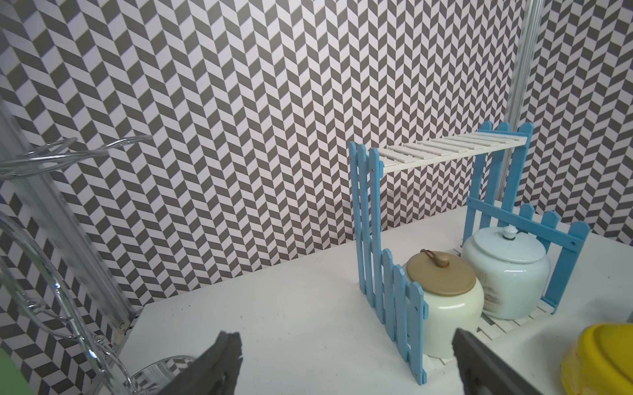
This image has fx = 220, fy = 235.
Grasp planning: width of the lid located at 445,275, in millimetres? Around 67 millimetres across.
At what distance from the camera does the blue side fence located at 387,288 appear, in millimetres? It's 341 millimetres away.
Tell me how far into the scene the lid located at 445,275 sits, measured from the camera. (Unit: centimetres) 33.3 centimetres.
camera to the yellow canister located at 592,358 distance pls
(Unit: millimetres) Maybe 251 millimetres.
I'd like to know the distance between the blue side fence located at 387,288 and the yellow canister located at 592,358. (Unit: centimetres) About 23.7 centimetres apart.
